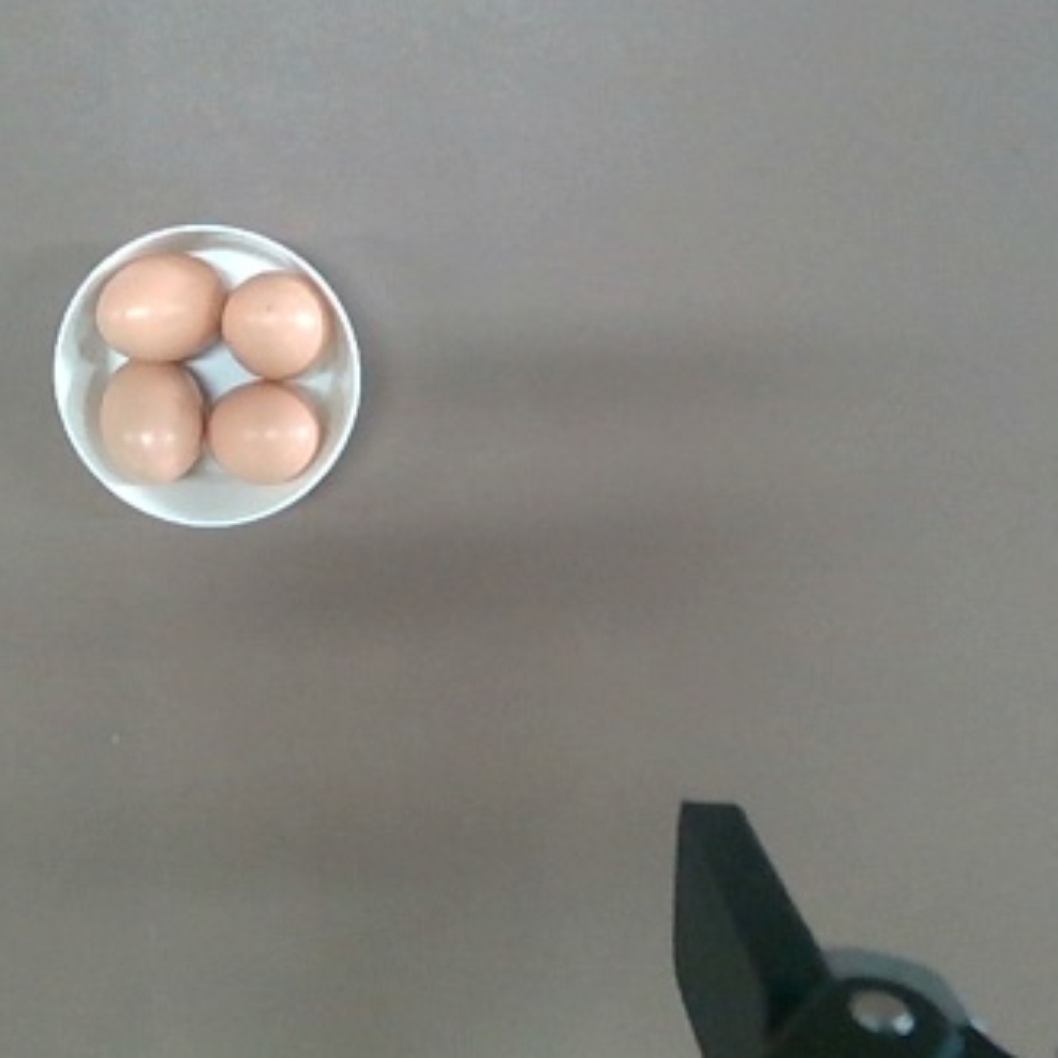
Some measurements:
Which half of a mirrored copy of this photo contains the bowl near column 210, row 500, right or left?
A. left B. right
B.
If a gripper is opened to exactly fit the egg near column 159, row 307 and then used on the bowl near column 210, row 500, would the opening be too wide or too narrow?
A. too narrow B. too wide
A.
